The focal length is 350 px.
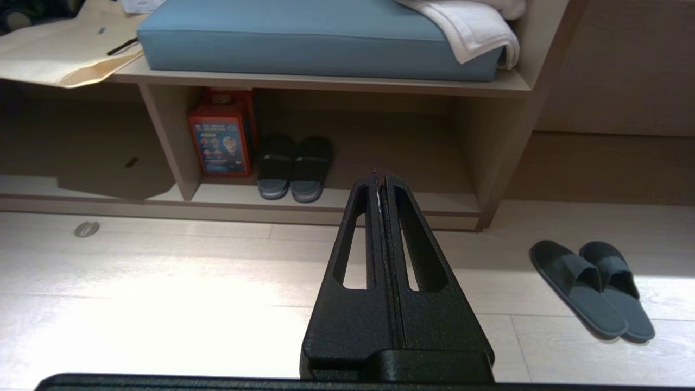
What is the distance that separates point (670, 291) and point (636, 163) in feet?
1.803

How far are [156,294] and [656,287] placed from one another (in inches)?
48.28

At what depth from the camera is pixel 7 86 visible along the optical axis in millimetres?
1212

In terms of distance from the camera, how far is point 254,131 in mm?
1045

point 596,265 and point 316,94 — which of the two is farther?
point 316,94

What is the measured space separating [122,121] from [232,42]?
0.741 meters

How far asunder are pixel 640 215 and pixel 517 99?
0.646 meters

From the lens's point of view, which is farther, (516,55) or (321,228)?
(321,228)

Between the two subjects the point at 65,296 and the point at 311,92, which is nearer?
the point at 65,296

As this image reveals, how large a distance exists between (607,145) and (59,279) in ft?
5.780

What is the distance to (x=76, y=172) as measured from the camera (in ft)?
3.305

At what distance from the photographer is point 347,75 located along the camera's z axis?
2.368 ft

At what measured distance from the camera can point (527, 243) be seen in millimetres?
968

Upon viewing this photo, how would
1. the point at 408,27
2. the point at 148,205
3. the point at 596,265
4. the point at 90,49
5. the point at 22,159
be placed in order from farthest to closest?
the point at 22,159 → the point at 148,205 → the point at 596,265 → the point at 90,49 → the point at 408,27

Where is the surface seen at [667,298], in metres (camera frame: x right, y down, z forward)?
(0.777, 0.249, 0.853)

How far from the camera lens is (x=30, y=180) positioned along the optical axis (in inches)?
38.57

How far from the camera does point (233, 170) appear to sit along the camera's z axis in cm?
99.9

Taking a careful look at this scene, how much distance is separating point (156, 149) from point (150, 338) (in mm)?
593

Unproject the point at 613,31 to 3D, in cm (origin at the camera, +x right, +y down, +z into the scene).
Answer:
(83.6, -52.3, 110.6)

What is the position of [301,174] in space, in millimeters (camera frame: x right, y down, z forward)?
(-133, -67, 993)

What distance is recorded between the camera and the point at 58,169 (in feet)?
3.332

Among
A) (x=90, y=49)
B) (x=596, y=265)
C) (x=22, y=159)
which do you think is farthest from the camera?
(x=22, y=159)

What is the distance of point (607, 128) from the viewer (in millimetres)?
1340
